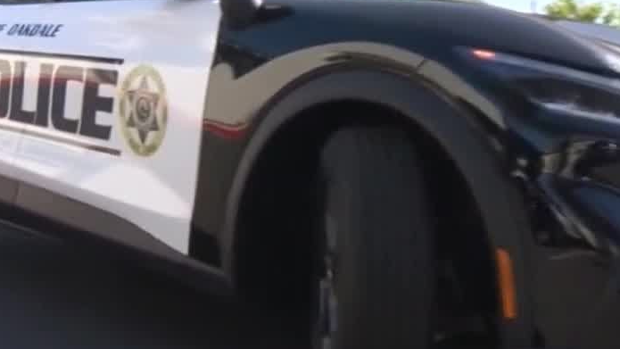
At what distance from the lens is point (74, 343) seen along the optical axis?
3.38 metres

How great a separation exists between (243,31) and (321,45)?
0.33m

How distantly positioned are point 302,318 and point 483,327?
861 millimetres

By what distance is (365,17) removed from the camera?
8.01 ft

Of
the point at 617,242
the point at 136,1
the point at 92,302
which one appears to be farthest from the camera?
the point at 92,302

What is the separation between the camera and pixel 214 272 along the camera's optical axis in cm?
274

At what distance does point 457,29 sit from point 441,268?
537 millimetres

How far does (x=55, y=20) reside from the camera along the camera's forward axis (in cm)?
359

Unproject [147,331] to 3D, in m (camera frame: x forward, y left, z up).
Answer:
(3.59, 0.59, -0.57)

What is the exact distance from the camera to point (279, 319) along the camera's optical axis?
3.22m

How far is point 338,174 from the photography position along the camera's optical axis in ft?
7.63

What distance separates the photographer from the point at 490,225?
206 cm

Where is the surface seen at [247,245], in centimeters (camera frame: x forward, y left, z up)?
(266, 17, -19)

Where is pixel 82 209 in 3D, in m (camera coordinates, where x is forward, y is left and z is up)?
(3.22, 0.74, -0.11)

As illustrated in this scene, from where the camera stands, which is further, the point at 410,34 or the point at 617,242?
the point at 410,34

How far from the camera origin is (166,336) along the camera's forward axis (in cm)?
353

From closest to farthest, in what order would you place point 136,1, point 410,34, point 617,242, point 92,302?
point 617,242 < point 410,34 < point 136,1 < point 92,302

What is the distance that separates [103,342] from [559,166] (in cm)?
196

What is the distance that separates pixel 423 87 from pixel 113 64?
1271mm

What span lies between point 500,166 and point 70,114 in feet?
5.72

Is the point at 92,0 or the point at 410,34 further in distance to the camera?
the point at 92,0

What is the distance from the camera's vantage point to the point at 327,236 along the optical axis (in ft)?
7.75

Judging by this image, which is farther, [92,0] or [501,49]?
[92,0]
